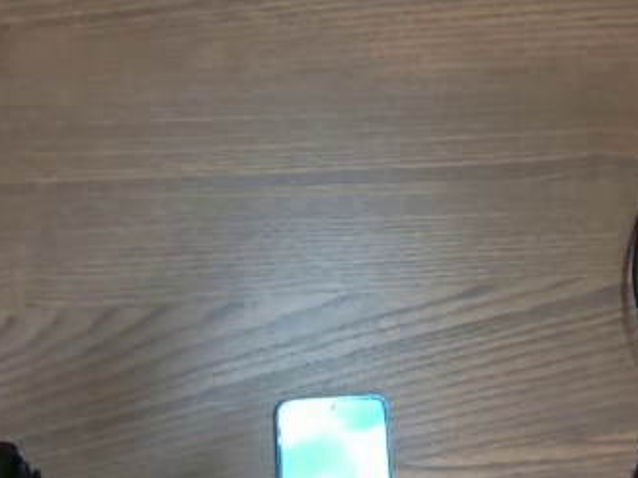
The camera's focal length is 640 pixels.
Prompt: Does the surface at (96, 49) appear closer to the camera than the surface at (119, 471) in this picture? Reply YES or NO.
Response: NO

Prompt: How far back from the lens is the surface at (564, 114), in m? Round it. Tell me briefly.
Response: The estimated depth of the surface at (564, 114) from the camera is 0.53m.

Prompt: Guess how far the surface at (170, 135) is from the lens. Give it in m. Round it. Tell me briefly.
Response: The surface at (170, 135) lies at roughly 0.47m from the camera.

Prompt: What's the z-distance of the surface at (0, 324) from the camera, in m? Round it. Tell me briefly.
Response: From the viewpoint of this photo, the surface at (0, 324) is 0.41m away.

